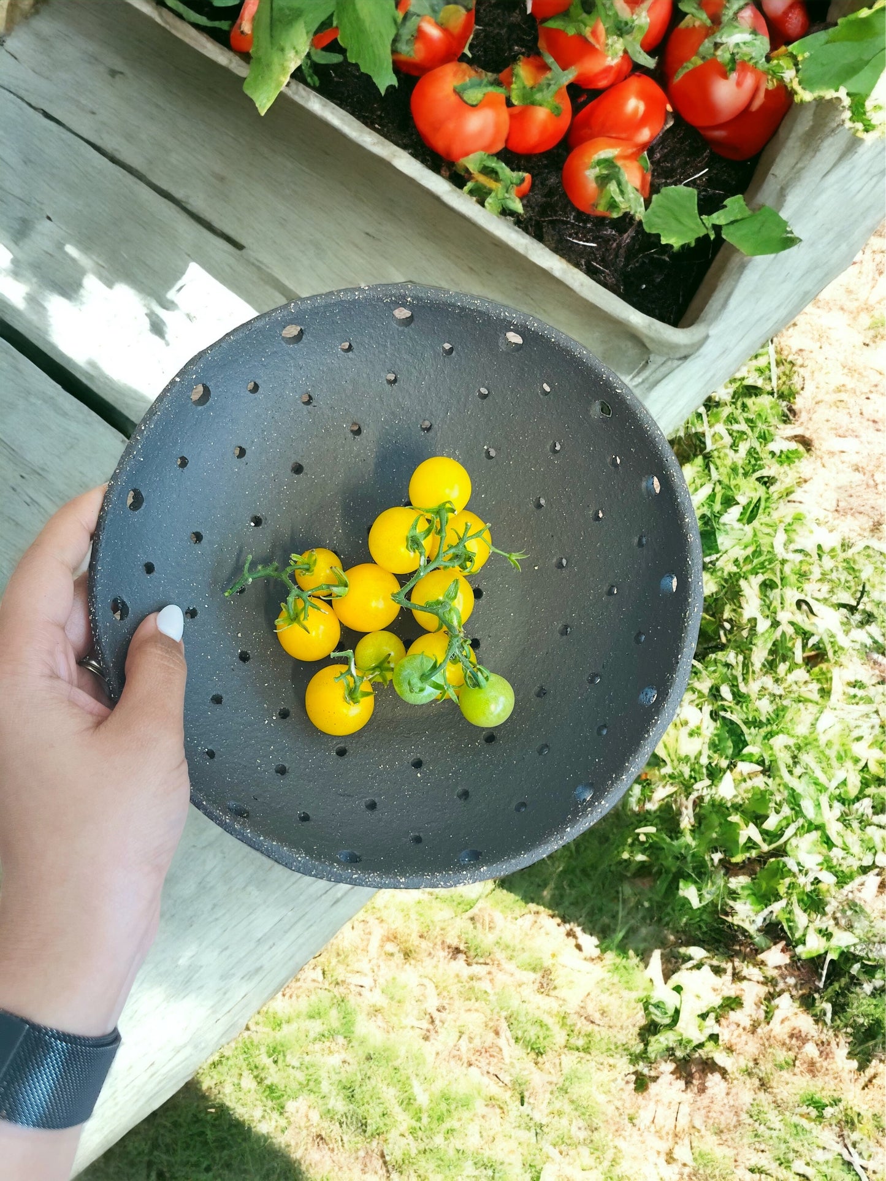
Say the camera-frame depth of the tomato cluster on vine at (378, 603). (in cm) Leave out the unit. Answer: 59.3
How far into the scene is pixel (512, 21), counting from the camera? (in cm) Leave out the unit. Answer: 68.1
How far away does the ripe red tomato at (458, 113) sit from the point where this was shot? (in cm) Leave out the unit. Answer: 63.8
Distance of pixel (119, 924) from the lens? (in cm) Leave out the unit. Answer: 53.2
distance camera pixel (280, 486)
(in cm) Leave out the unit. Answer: 61.3
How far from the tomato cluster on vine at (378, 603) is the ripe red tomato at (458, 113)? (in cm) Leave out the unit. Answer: 24.6
